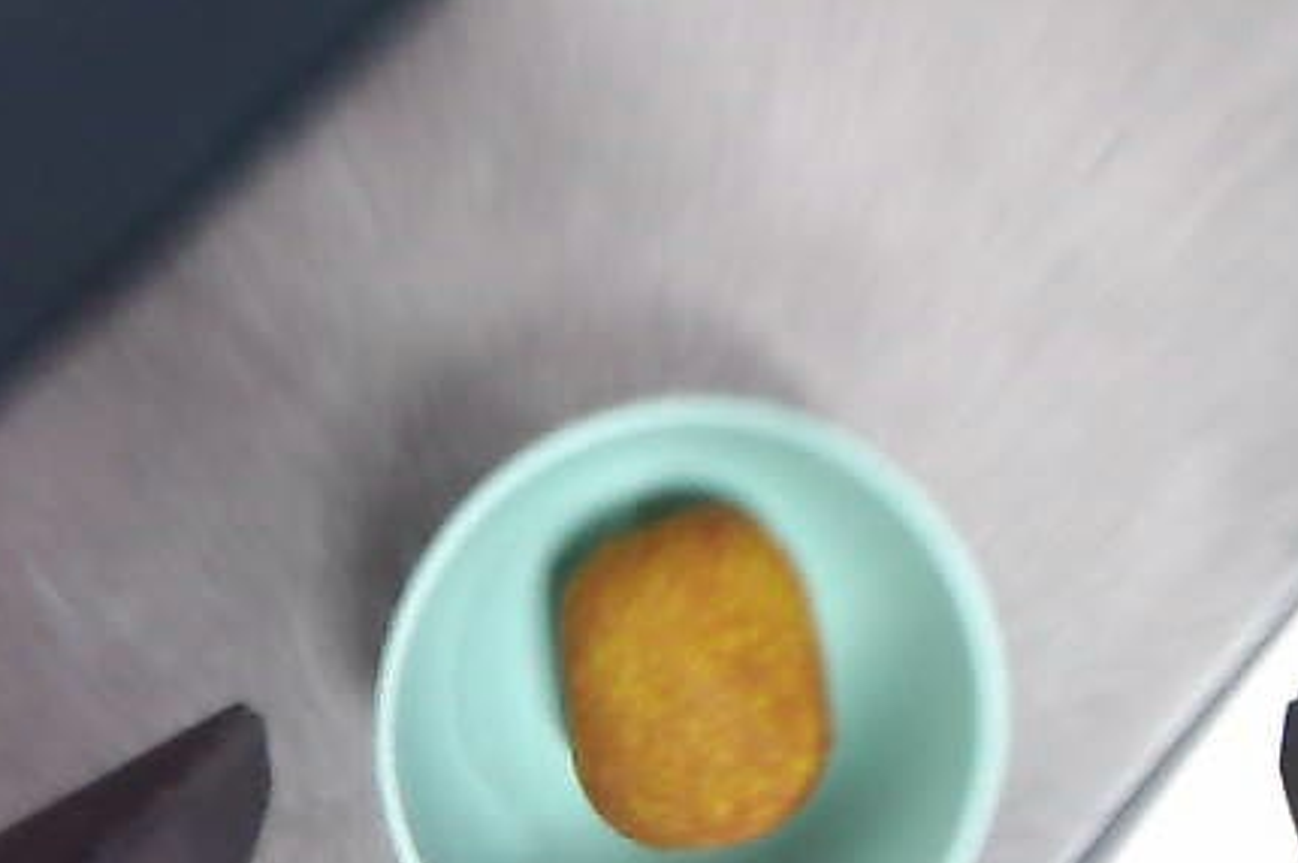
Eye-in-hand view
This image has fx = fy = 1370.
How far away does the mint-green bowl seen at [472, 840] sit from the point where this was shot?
0.283 meters.
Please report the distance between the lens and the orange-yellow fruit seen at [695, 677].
0.282 meters.
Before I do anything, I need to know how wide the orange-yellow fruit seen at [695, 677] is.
0.055 meters.
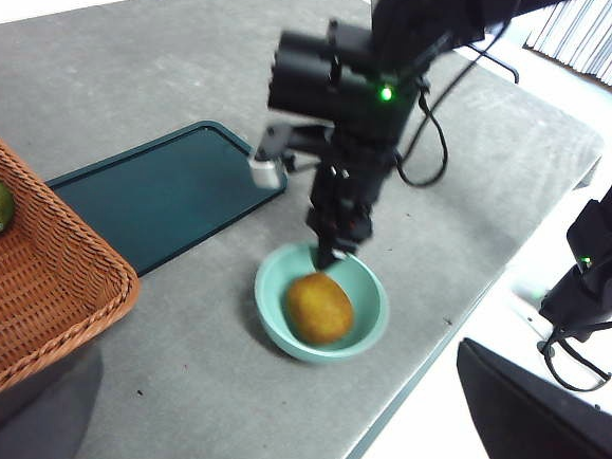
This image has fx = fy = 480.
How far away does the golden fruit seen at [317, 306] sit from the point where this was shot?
0.440 meters.
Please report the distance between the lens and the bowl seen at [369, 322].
0.444 meters.
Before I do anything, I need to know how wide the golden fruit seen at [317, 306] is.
0.060 meters.
